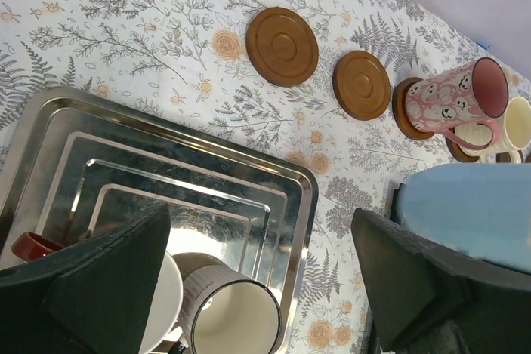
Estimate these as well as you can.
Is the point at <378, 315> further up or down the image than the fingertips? In the image, the point at <378, 315> appears further down.
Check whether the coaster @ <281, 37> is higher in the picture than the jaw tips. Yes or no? Yes.
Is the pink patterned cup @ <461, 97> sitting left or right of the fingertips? Right for the pink patterned cup @ <461, 97>.
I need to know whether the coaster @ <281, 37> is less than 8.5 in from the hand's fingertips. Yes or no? No.
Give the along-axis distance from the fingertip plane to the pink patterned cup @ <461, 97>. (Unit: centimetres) That'd be 29.3 cm.
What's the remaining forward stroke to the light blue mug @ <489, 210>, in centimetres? Around 5.6 cm to go.
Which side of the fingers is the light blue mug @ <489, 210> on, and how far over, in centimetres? Roughly 17.2 cm right for the light blue mug @ <489, 210>.
